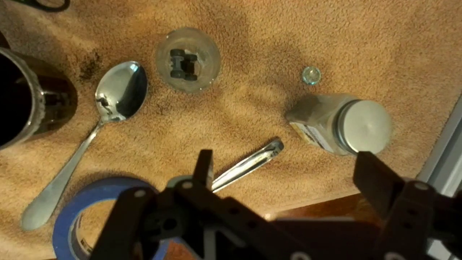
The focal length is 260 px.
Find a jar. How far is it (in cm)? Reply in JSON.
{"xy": [342, 123], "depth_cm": 19.5}
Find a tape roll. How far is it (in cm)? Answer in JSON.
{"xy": [71, 247], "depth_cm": 25.5}
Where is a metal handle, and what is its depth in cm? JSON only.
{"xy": [39, 210], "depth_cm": 26.5}
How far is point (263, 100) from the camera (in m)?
0.291
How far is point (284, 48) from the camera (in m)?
0.284
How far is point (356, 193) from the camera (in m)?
0.326
